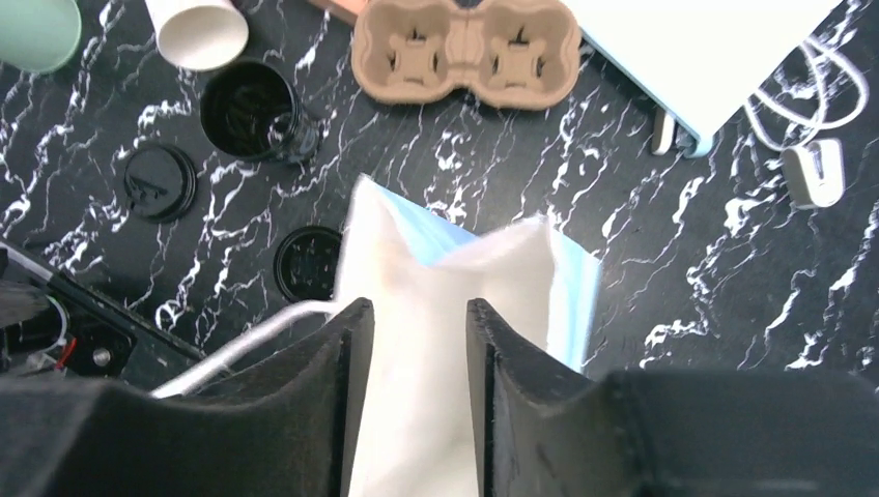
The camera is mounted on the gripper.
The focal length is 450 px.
<question>If the gripper slid straight sideways into the dark cup located at (260, 126), which side of the dark cup located at (260, 126), as the camera sees it, would not take the hit, right or left?
a) left b) right</question>
<answer>a)</answer>
<question>With the picture turned half a revolution, where would the gripper lie relative to the dark cup located at (260, 126), left or right?
a) left b) right</question>
<answer>a)</answer>
<question>With the camera's leftward direction counted as positive, is the sideways correction the gripper needs to line up with the white cup located at (199, 26) negative or positive?
a) positive b) negative</question>
<answer>a)</answer>
<question>With the camera turning rightward, would whatever is at the centre of the current view leave the shot later or earlier than the white cup located at (199, 26)?
a) earlier b) later</question>
<answer>b)</answer>
